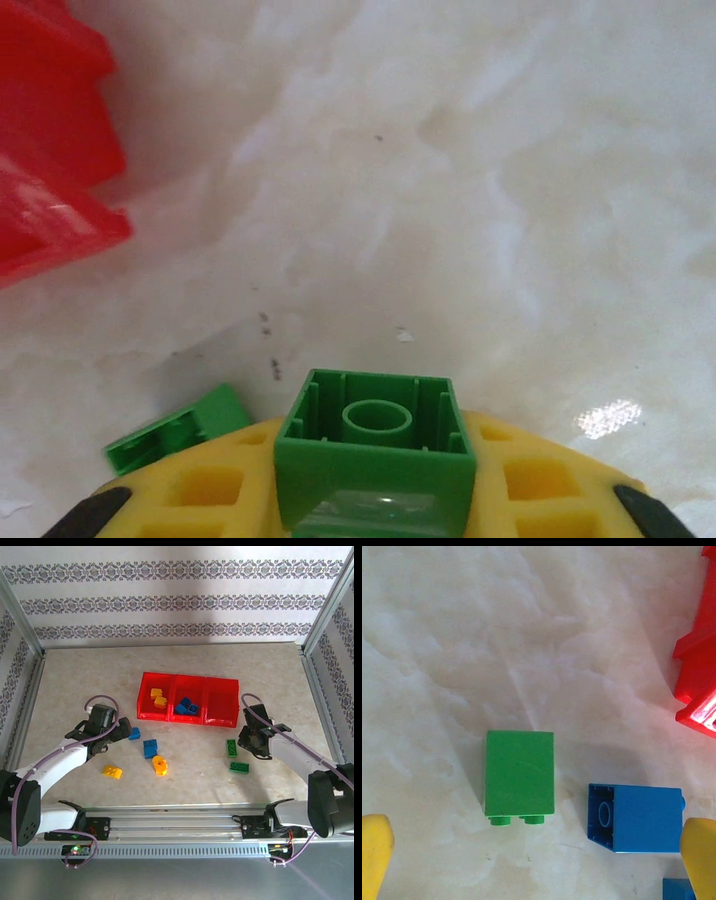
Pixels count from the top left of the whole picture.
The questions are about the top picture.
From the lens, pixel (62,158) is about 11.5 cm away.
Given pixel (318,422) and pixel (211,479), the farther one from the lens is pixel (318,422).
The distance from the camera to pixel (607,303) is 11.5 cm.
The estimated depth of pixel (291,82) from the camera is 12.4 cm.
Pixel (108,140) lies at roughly 13.1 cm from the camera.
Measured in 3D, the distance from pixel (62,158) to pixel (607,303) is 14.9 cm.
The distance between the lens and pixel (372,47) is 12.0 cm.
The vector from pixel (211,479) to pixel (318,422) has a length of 3.0 cm.
